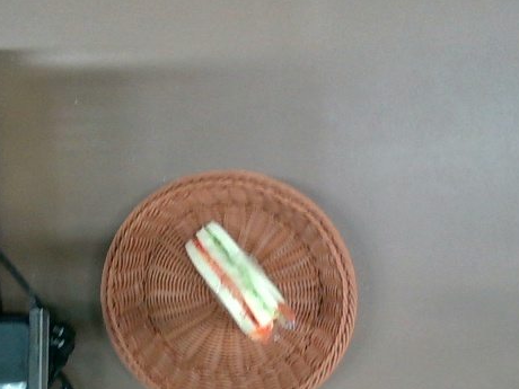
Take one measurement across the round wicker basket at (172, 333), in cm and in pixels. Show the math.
Physical size: about 28.9 cm
Opposite edges: (102, 294), (355, 294)
Size in pixels = 355 - 102 = 253 px
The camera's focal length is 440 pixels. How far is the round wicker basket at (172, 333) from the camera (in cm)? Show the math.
Distance = focal length * physical size / size in pixels = 440 * 28.9 / 253 = 50.3 cm
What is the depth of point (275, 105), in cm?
51.2
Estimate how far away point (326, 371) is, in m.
0.505
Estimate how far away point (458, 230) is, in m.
0.528
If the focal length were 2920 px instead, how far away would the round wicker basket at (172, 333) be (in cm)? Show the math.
Distance = focal length * physical size / size in pixels = 2920 * 28.9 / 253 = 333.5 cm
